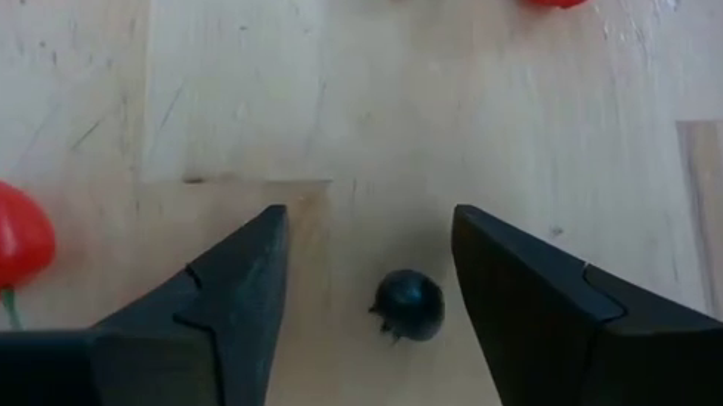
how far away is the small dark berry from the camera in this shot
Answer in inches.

4.0

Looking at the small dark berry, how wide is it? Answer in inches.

0.6

